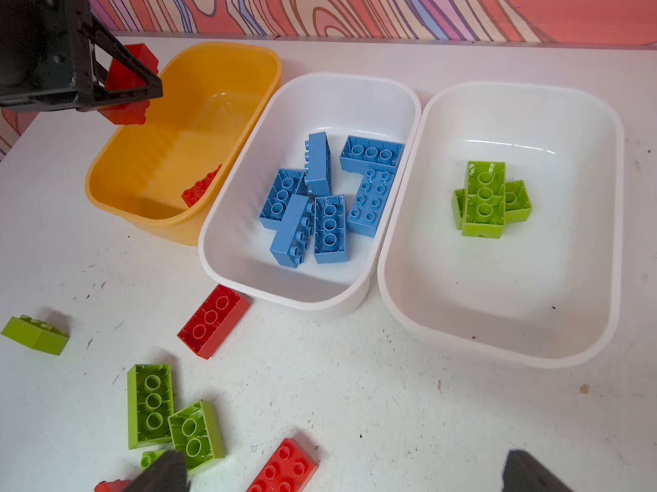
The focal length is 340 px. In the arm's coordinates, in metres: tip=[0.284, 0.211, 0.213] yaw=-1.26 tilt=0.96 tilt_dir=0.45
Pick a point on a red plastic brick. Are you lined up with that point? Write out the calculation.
Red plastic brick: pixel (283, 478)
Where the gripper would land, going straight down: (386, 465)
Offset right in the picture ≈ -0.078 m
Offset up in the picture ≈ -0.007 m
Picture right, in the arm's axes = (cos(yaw), sin(yaw)) = (cos(-1.26), sin(-1.26)) = (0.306, -0.952)
Picture up, in the arm's axes = (-sin(yaw), cos(yaw)) = (0.952, 0.306)
Move = offset right × picture right + offset up × picture up = -0.078 × (0.306, -0.952) + (-0.007) × (0.952, 0.306) = (-0.031, 0.072) m
New position = tip + move = (0.284, 0.211) + (-0.031, 0.072) = (0.253, 0.283) m
Length of the move = √((-0.031)² + 0.072²) = 0.078 m
Lined up (within 0.02 m)? 0.078 ≥ 0.02, so no
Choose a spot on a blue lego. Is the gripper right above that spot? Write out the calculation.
Blue lego: pixel (290, 179)
Where the gripper would land, going straight down: (386, 465)
Offset right in the picture ≈ -0.084 m
Offset up in the picture ≈ 0.257 m
Picture right, in the arm's axes = (cos(yaw), sin(yaw)) = (cos(-1.26), sin(-1.26)) = (0.306, -0.952)
Picture up, in the arm's axes = (-sin(yaw), cos(yaw)) = (0.952, 0.306)
Move = offset right × picture right + offset up × picture up = -0.084 × (0.306, -0.952) + 0.257 × (0.952, 0.306) = (0.219, 0.159) m
New position = tip + move = (0.284, 0.211) + (0.219, 0.159) = (0.503, 0.370) m
Length of the move = √(0.219² + 0.159²) = 0.271 m
Lined up (within 0.02 m)? 0.271 ≥ 0.02, so no
